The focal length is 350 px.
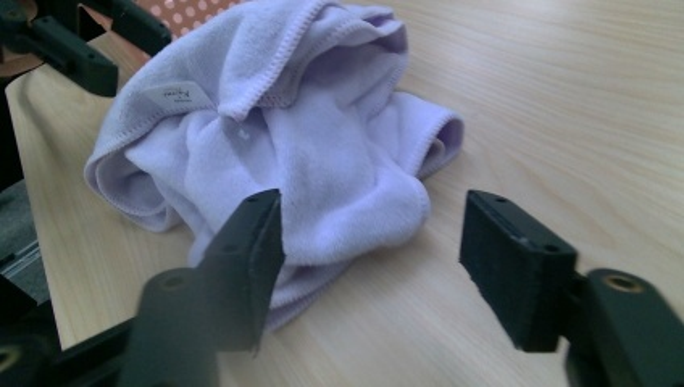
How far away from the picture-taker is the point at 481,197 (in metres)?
0.095

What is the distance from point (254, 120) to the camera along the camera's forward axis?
0.179 meters

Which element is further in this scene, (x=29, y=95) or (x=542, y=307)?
(x=29, y=95)

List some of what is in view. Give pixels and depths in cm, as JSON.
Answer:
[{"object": "towel", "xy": [283, 137], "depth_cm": 17.1}]

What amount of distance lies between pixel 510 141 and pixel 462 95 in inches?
2.14

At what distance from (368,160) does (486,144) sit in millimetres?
87

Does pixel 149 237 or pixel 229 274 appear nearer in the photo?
pixel 229 274

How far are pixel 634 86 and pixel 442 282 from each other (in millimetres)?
185

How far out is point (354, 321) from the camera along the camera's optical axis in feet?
0.552

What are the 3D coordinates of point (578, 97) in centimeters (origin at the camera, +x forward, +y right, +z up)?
(22.7, 15.4, 6.2)

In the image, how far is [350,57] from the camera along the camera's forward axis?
19.7 centimetres

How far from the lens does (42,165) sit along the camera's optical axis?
31.3 cm

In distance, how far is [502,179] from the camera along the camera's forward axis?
20.0 centimetres

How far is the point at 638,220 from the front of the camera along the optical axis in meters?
0.170

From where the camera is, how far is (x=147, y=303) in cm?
6.2

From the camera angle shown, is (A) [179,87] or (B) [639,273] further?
(A) [179,87]

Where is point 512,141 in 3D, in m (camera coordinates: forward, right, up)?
(0.216, 0.106, 0.032)

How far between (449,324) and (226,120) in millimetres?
142
